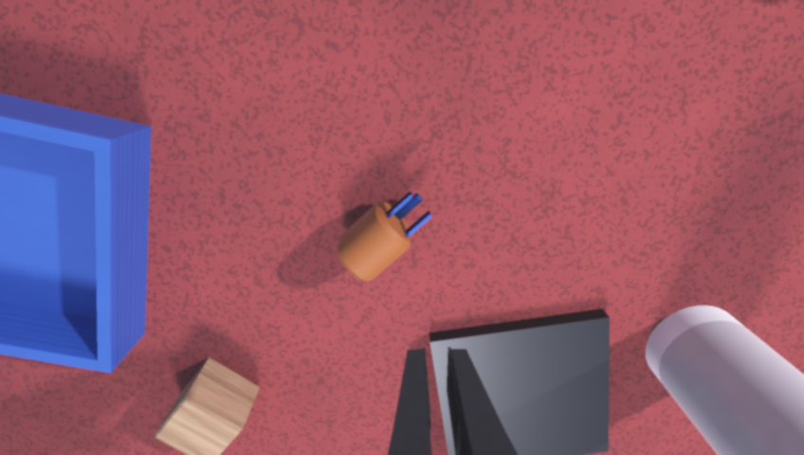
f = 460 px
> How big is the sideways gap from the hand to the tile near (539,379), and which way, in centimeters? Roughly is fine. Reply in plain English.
Approximately 7 cm right.
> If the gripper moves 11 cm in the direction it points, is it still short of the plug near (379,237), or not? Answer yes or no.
no
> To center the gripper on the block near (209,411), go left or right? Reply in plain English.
Hmm, left.
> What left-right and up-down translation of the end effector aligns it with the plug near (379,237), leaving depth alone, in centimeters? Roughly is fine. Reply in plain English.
Correction is 2 cm left and 1 cm up.
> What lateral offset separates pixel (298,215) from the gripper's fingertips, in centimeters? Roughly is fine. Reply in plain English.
I'd say 6 cm left.
